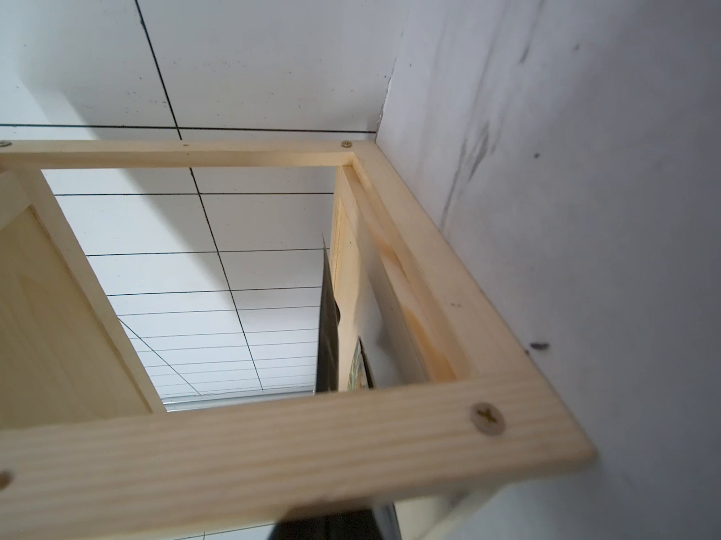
Query: How far is the spot at (481, 201) away from the spot at (172, 33) (millimeters)?
Result: 187 mm.
Query: How far is the spot at (288, 26) away from the spot at (515, 403) (millimeters)?
Result: 199 mm.
Query: How far is the spot at (487, 434) away from the spot at (13, 371) (millimeters)?
Result: 227 mm.
Query: Between the spot at (481, 201) and the spot at (13, 371), which is nearer the lens?
Result: The spot at (481, 201).
Query: How far into the scene is the spot at (172, 33), counting from the camera (millimeters)?
Result: 160 mm.
Query: The spot at (515, 403) is how far from the camera (millimeters)?
Result: 76 mm.
